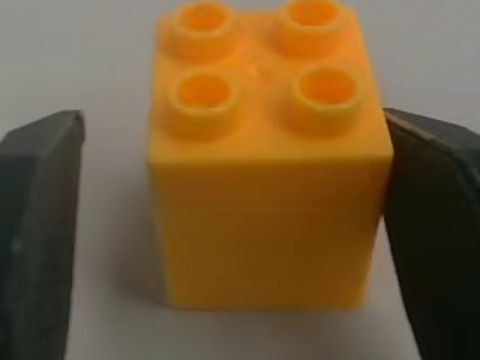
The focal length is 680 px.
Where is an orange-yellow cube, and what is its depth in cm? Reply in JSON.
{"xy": [270, 156], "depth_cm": 8.3}
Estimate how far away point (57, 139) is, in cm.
8.5
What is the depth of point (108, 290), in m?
0.106
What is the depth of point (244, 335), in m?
0.099
